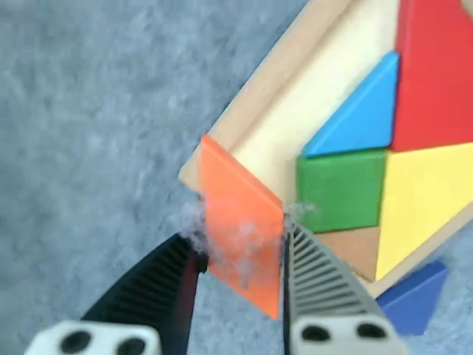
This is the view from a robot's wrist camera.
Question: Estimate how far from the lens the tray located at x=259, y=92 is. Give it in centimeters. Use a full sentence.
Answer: The z-distance from the camera to the tray located at x=259, y=92 is 12.2 centimeters.

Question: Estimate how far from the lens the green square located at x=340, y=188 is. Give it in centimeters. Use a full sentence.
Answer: The z-distance from the camera to the green square located at x=340, y=188 is 13.9 centimeters.

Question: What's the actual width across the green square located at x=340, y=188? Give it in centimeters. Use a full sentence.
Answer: To grasp the green square located at x=340, y=188, the gripper must open about 3.5 centimeters.

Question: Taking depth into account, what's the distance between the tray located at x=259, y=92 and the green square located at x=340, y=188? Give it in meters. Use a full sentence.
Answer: The distance of the tray located at x=259, y=92 from the green square located at x=340, y=188 is about 0.053 meters.

